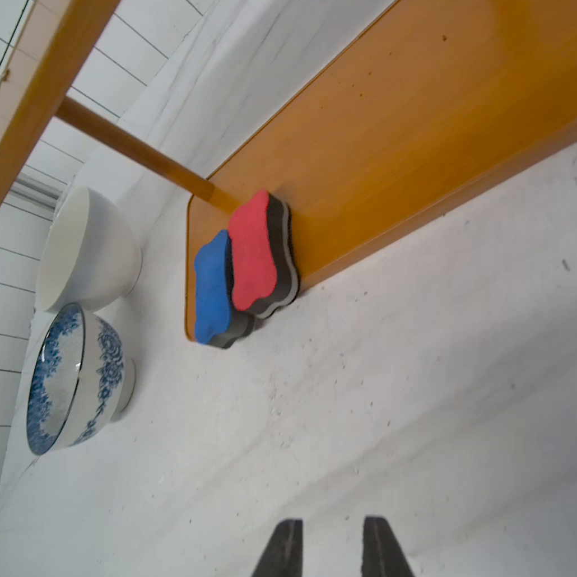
Suppose you drive the end effector forward by 600 mm. Would you still come up short of the white bowl at (90, 262)?
No.
What's the horizontal offset of the white bowl at (90, 262) from the tool tip in this view? I need it in millimetres. A rough figure will do. Reply in plain English.
About 219 mm left, I think.
